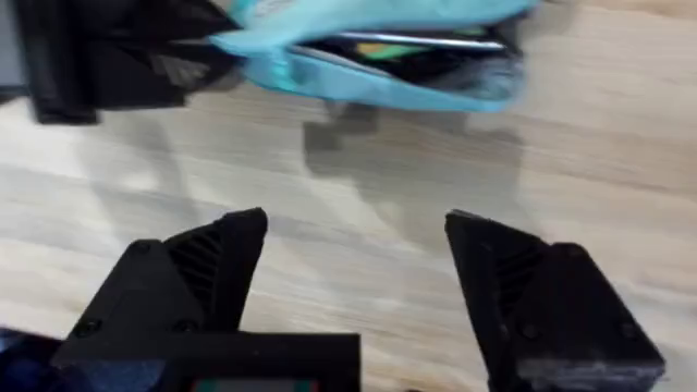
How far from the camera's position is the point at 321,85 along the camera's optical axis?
278mm

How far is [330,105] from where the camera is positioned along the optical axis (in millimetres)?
355

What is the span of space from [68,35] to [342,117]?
0.665ft

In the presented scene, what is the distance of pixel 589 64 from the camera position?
318 mm

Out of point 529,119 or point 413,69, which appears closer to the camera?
point 413,69

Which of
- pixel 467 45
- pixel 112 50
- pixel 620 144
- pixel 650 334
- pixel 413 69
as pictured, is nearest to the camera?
pixel 112 50

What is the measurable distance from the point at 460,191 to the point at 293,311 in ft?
0.73

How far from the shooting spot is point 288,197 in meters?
0.39

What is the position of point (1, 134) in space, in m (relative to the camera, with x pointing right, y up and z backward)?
(-0.362, 0.057, -0.410)

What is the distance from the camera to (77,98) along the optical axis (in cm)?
22.8

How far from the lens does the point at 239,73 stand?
0.36 m

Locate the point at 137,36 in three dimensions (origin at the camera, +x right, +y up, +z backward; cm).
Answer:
(-13.4, 9.6, -24.8)

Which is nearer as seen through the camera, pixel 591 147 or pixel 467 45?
pixel 467 45

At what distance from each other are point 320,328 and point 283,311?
0.04 metres

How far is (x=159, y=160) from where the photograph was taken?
396 millimetres

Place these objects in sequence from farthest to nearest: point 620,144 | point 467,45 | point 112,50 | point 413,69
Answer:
point 620,144, point 413,69, point 467,45, point 112,50

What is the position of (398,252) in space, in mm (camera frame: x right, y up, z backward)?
(44, -62, -395)

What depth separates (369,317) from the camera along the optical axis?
0.43 meters

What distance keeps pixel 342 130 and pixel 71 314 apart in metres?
0.41

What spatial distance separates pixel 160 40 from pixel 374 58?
0.14m

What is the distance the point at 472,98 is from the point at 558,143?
0.13 metres

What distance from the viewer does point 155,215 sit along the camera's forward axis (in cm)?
41.8

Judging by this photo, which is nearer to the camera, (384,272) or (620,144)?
(620,144)
